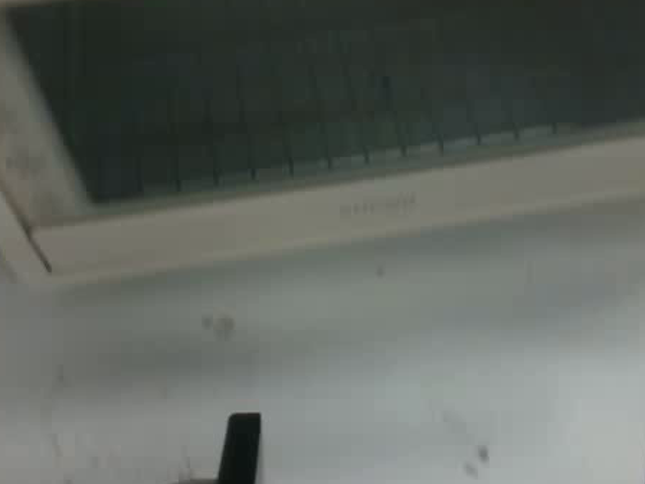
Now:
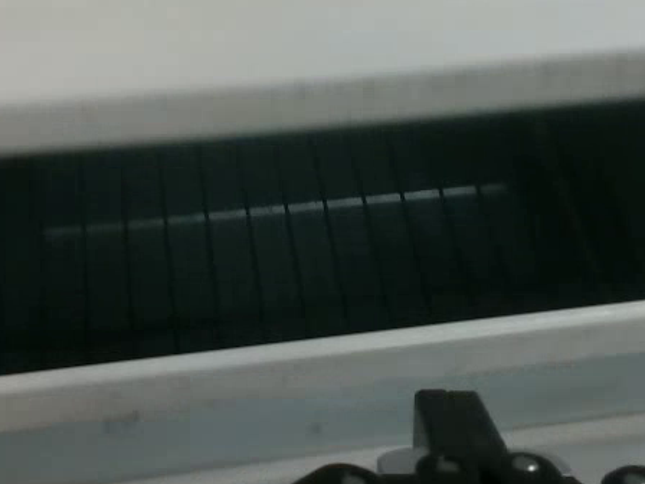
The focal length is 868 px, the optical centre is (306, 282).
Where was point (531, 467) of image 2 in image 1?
on the gripper
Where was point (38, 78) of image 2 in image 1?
out of view
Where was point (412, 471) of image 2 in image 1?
on the gripper
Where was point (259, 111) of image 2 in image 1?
out of view
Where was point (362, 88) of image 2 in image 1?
out of view
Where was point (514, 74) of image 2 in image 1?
out of view
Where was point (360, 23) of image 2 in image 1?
out of view
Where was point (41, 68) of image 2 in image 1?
out of view
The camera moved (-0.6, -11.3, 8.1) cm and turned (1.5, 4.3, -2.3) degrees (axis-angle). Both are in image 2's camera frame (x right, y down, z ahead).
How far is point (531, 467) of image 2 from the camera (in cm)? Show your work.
In image 1: it moves with the camera, so can't triangulate
Estimated depth ≈ 13.8 cm
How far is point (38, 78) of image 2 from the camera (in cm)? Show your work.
In image 1: out of view, so can't triangulate
Estimated depth ≈ 20.7 cm
